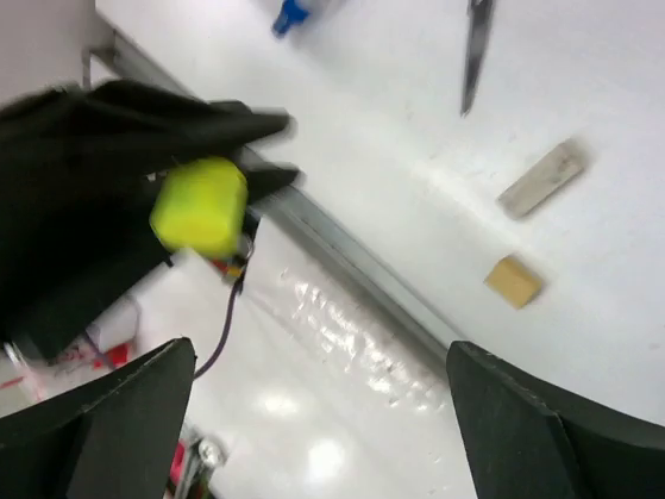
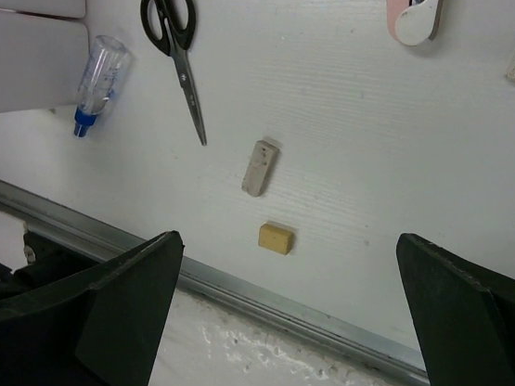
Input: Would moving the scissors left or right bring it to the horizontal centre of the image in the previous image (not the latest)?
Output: Left.
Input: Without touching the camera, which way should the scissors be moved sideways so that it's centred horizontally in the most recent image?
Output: Right.
